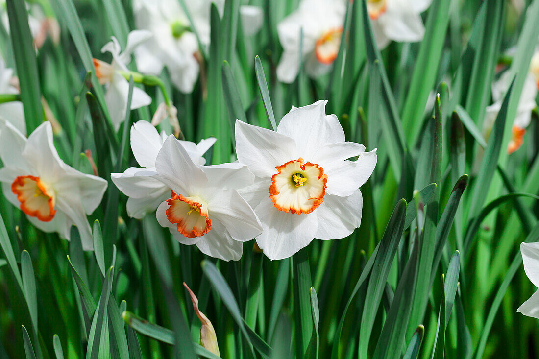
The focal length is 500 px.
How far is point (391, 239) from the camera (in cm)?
24.3
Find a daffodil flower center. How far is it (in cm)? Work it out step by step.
Pixel: (298, 187)
Edges: (271, 200), (323, 173)
Span in pixels = √((323 − 271)² + (200 − 173)²) = 59 px
Physical span ≈ 2.9 cm
Distance from the camera = focal length × physical span / span in pixels = 500 × 2.9 / 59 = 24.6 cm
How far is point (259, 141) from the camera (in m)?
0.242
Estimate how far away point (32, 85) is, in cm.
31.3
